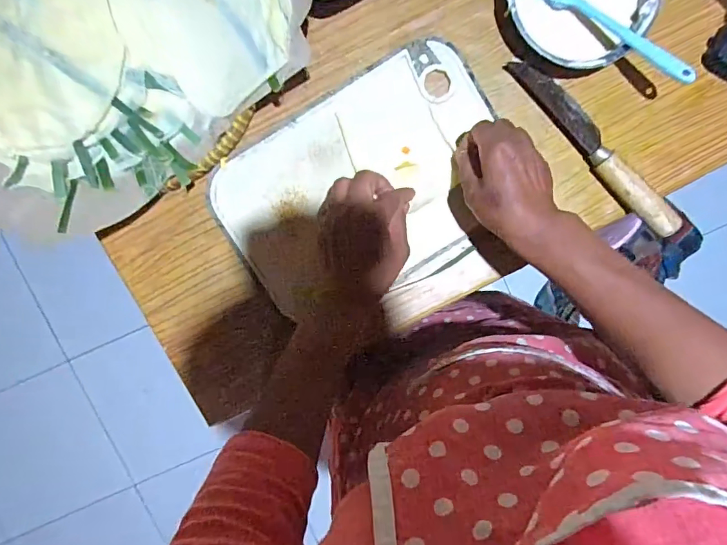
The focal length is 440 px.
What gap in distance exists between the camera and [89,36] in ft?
1.342

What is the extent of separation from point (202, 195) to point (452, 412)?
33.5 centimetres

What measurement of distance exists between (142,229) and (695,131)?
584 mm

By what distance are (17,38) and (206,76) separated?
158 mm

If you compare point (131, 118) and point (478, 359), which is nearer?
point (478, 359)

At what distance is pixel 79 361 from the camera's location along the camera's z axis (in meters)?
1.274

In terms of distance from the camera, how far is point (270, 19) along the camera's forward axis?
1.318ft

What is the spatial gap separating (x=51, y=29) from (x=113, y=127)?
3.63 inches

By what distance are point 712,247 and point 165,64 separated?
5.513 ft

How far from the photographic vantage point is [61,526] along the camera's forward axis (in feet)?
5.178

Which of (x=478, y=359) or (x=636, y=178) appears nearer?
(x=478, y=359)

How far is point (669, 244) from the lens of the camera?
3.923ft

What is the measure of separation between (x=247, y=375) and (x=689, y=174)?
1.688 feet

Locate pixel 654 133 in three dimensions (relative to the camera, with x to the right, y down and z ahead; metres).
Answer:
(0.307, -0.146, 0.453)

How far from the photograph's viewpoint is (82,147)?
42.6cm

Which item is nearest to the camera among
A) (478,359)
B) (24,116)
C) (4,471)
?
(478,359)

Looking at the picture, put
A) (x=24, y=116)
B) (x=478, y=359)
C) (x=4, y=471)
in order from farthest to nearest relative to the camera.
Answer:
(x=4, y=471), (x=24, y=116), (x=478, y=359)

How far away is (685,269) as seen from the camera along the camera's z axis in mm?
1531

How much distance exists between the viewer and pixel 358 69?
1.457ft

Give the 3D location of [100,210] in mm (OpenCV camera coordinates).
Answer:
(-260, -61, 444)

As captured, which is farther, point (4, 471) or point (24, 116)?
point (4, 471)

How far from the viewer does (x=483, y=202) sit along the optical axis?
384 mm

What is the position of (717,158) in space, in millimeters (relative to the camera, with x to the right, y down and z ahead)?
(378, -121, 455)
